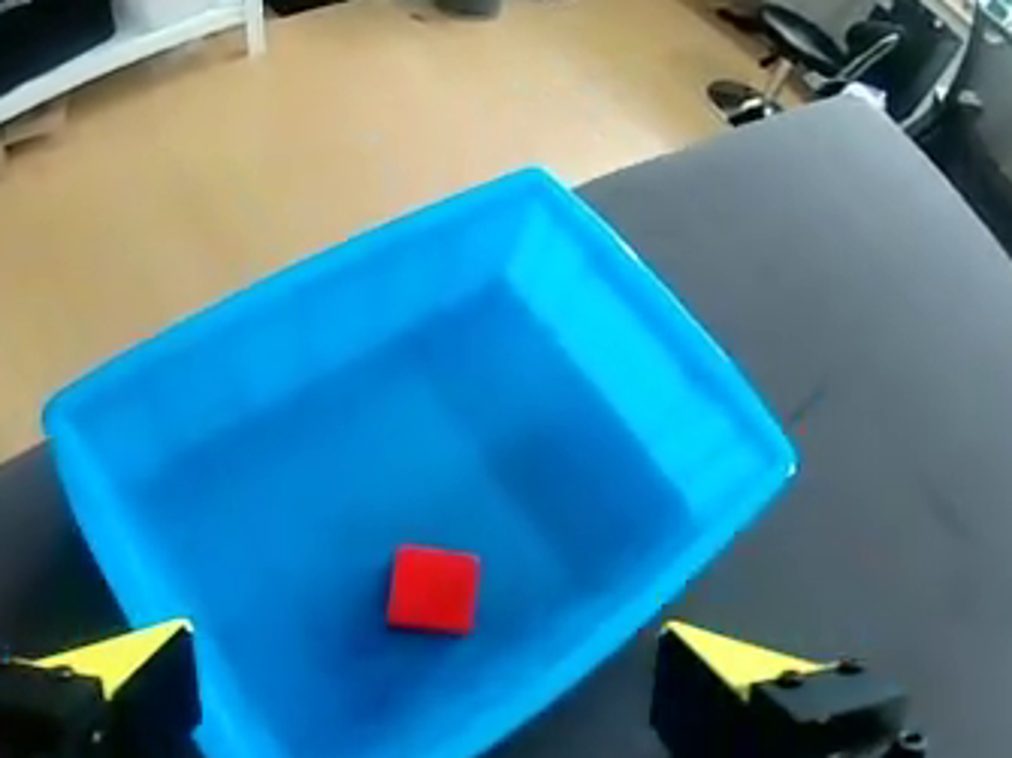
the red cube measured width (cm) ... 3.2
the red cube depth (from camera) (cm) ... 21.7
